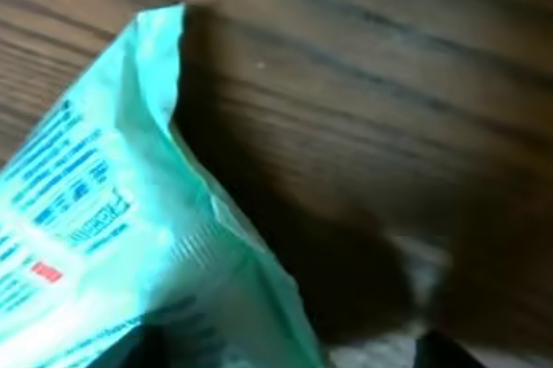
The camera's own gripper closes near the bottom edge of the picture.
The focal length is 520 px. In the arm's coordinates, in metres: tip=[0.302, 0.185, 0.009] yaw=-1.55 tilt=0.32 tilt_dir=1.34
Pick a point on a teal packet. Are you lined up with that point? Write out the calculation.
Teal packet: pixel (103, 243)
Spot straight below the gripper: (293, 354)
Error right in the picture: about -0.035 m
Error up in the picture: about 0.020 m
Picture right, in the arm's axes = (cos(yaw), sin(yaw)) = (cos(-1.55), sin(-1.55)) = (0.021, -1.000)
Picture up, in the arm's axes = (-sin(yaw), cos(yaw)) = (1.000, 0.021)
Move = error right * picture right + error up * picture up = -0.035 * (0.021, -1.000) + 0.020 * (1.000, 0.021) = (0.019, 0.035) m
New position = tip + move = (0.302, 0.185) + (0.019, 0.035) = (0.321, 0.220) m
Distance to move = sqrt(0.019^2 + 0.035^2) = 0.040 m
Lined up (within 0.02 m)? 0.040 >= 0.02, so no
